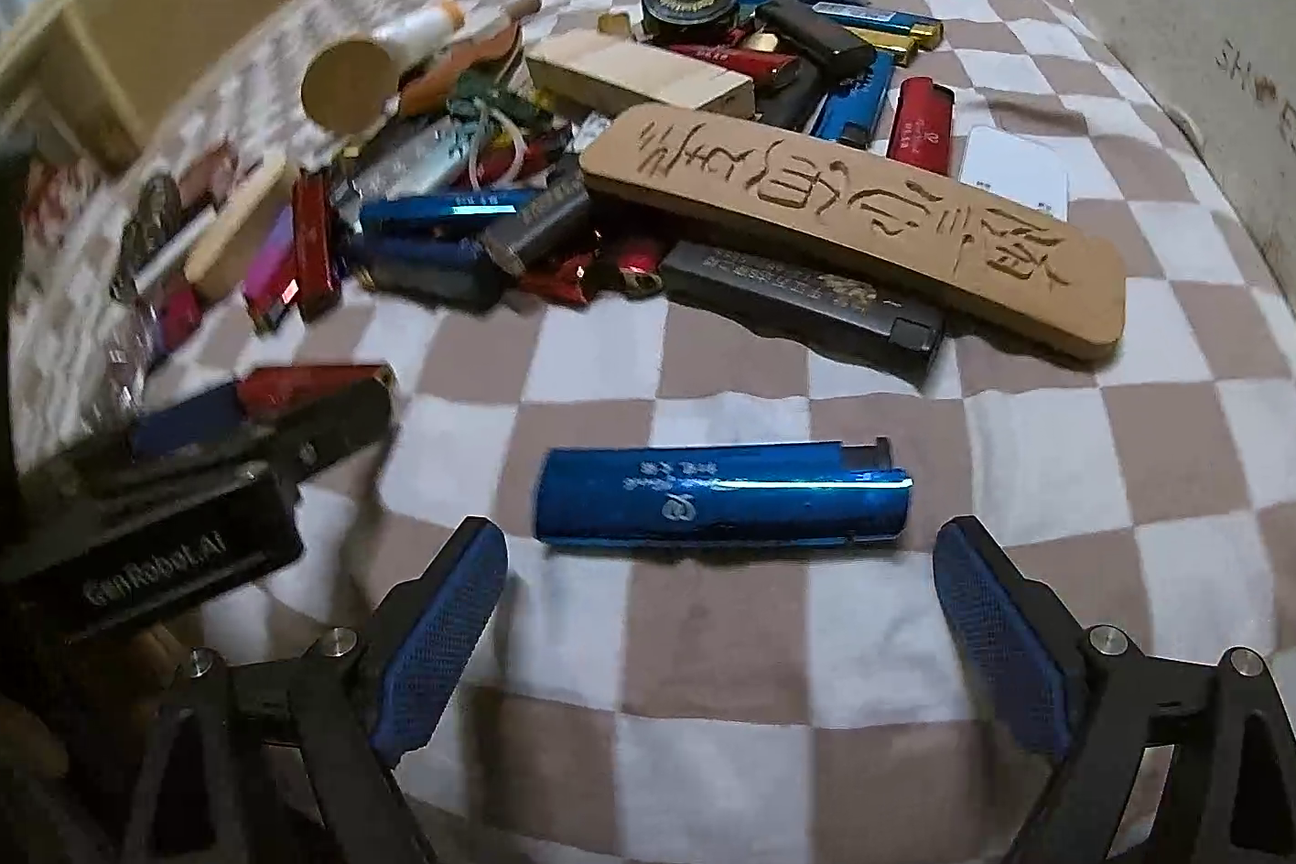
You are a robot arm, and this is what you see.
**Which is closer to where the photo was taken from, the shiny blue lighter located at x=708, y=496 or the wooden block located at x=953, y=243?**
shiny blue lighter

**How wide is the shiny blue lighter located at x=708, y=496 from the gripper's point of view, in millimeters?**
21

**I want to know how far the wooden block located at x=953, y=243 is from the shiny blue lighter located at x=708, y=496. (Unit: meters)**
0.090

